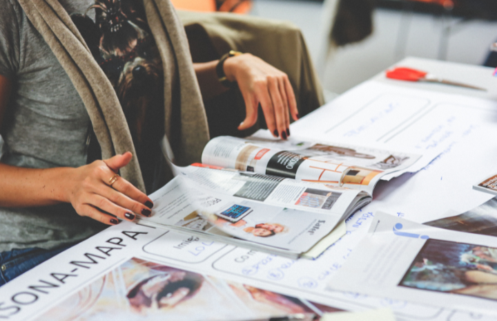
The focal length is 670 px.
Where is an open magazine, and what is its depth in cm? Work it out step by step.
Location: (273, 191)
Edge pixels: (142, 218), (420, 156)
Size in the image = sqrt((420 - 142)^2 + (218 - 156)^2) = 285 px
Actual size: about 37.6 cm
Depth = focal length * actual size / size in the image = 670 * 37.6 / 285 = 88.4 cm
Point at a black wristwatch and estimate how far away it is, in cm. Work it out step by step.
Location: (221, 69)
Edge pixels: (223, 85), (229, 50)
Size in the image = sqrt((229 - 223)^2 + (85 - 50)^2) = 36 px
Actual size: about 6.4 cm
Depth = focal length * actual size / size in the image = 670 * 6.4 / 36 = 119.1 cm
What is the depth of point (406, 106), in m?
1.166
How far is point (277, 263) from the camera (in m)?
0.762
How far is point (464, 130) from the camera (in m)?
1.051
